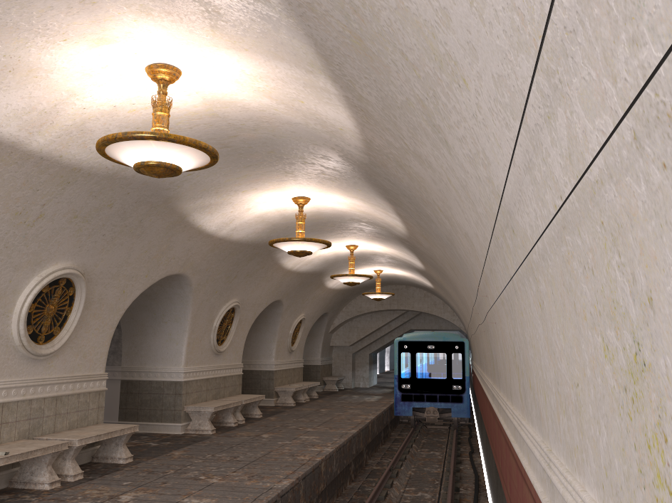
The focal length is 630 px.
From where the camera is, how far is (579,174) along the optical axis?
1.26 metres

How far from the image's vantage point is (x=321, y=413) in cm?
1575

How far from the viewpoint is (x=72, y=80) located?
543 centimetres

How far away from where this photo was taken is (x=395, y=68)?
311cm

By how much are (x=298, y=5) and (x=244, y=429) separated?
10.5 meters

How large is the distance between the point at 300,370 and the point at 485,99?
19.3 m

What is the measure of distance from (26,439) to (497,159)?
7473mm

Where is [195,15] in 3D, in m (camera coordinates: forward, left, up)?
(4.43, 0.98, 1.66)

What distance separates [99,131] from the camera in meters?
6.38

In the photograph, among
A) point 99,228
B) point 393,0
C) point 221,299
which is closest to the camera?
point 393,0

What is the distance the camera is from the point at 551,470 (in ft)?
8.27

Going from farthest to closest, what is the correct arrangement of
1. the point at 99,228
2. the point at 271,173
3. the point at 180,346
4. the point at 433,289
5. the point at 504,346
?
the point at 433,289
the point at 180,346
the point at 271,173
the point at 99,228
the point at 504,346

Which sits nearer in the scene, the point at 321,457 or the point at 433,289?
the point at 321,457

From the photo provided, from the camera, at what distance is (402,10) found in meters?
2.31

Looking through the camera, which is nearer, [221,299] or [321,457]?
[321,457]

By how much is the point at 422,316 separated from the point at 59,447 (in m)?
20.0

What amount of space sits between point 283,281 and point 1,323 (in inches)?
351

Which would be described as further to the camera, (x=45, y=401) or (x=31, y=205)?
(x=45, y=401)

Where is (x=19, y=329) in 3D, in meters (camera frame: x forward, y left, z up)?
(7.43, 3.71, -0.92)

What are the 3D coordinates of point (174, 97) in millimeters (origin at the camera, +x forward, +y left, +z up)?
(6054, 1548, 1480)

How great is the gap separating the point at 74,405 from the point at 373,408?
9908 mm

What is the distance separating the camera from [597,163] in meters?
1.12

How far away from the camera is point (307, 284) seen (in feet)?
57.8
